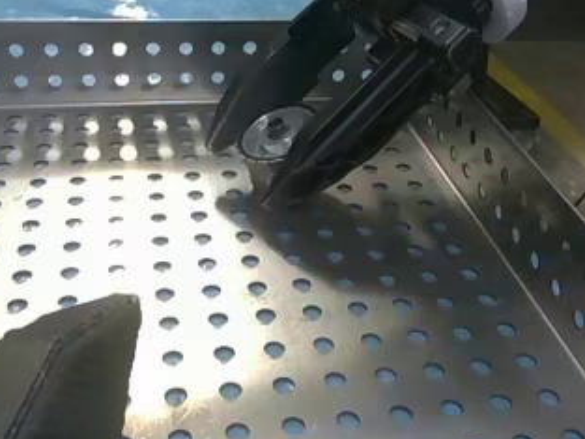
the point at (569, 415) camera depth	0.197 m
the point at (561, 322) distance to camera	0.225 m
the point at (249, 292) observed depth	0.237 m
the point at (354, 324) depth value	0.225 m
